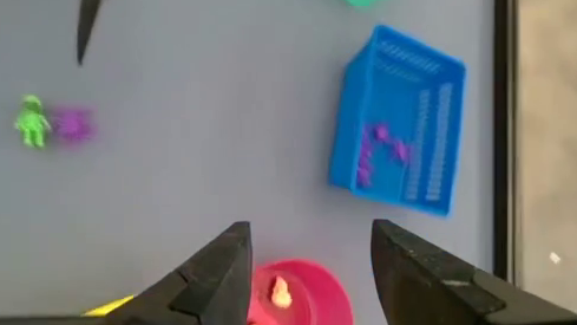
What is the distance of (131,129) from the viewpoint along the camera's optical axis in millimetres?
295

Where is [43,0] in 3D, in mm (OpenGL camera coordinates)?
(-179, 118, -279)

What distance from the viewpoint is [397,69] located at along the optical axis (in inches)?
15.39

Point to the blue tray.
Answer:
(399,123)

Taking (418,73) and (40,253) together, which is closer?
(40,253)

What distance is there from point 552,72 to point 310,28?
1983 millimetres

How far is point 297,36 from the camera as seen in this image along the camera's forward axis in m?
0.370

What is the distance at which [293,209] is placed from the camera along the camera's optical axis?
0.347 meters

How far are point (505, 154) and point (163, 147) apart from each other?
385mm

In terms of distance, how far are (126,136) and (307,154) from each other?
0.157 m

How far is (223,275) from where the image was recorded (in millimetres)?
71

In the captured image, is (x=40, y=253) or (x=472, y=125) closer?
(x=40, y=253)

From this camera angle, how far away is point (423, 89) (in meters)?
0.411

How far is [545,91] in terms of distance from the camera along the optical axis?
185.3 centimetres

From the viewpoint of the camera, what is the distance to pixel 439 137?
382mm

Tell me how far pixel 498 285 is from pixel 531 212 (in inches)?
76.52

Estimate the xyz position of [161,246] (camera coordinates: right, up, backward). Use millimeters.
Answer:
(-100, -65, -295)

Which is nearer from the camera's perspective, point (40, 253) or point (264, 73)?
point (40, 253)

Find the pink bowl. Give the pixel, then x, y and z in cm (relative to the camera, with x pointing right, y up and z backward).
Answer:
(293, 324), at (0.4, -14.2, -33.2)
